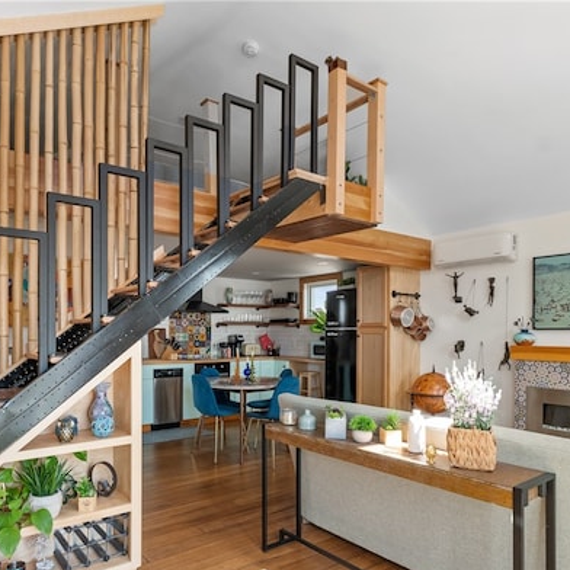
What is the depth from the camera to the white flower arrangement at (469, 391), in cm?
201.8
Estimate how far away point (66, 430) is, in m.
2.342
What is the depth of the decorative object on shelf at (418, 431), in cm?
223.8
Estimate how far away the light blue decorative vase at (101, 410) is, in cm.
244.1
